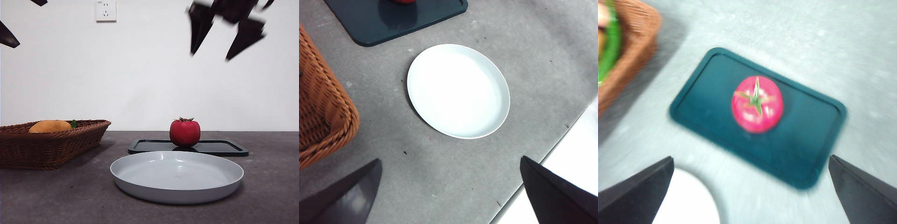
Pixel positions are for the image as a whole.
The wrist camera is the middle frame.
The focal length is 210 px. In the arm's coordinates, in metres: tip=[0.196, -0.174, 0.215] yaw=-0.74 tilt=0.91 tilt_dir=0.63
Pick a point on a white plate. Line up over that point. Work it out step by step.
White plate: at (458, 91)
Where the gripper would land: (417, 204)
Gap right in the image ~ 0.056 m
Gap up in the image ~ 0.186 m
Image right, in the arm's axes = (cos(yaw), sin(yaw)) = (cos(-0.74), sin(-0.74)) = (0.738, -0.674)
Image up, in the arm's axes = (-sin(yaw), cos(yaw)) = (0.674, 0.738)
Move = gap right * image right + gap up * image up = 0.056 * (0.738, -0.674) + 0.186 * (0.674, 0.738) = (0.167, 0.100) m
Goal = tip + move = (0.196, -0.174) + (0.167, 0.100) = (0.363, -0.074) m
Distance to move = sqrt(0.167**2 + 0.100**2) = 0.195 m
Lined up to begin with (within 0.02 m)? 0.195 >= 0.02, so no
